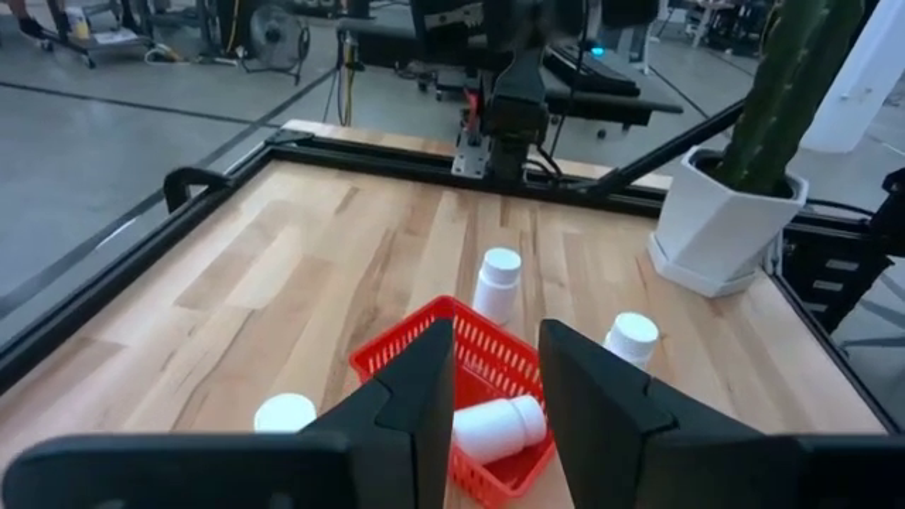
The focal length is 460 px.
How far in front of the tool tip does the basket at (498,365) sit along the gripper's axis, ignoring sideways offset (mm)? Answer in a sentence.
Along the tool axis, the basket at (498,365) sits beyond the tool tip by 236 millimetres.
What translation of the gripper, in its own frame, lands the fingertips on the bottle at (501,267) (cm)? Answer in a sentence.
It's 3.0 centimetres to the right, 9.9 centimetres down and 30.3 centimetres forward.
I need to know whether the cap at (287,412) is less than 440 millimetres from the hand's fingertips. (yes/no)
yes
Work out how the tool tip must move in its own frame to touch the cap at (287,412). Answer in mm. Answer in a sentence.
You'd move 113 millimetres to the left, 126 millimetres down and 131 millimetres forward.
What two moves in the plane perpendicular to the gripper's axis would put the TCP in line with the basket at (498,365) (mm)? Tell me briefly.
Move 24 millimetres to the right and 161 millimetres down.
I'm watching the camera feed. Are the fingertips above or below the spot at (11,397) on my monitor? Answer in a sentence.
In the image, the fingertips are above the spot at (11,397).
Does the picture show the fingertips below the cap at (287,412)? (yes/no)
No.
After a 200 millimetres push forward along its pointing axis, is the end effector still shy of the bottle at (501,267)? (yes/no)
yes
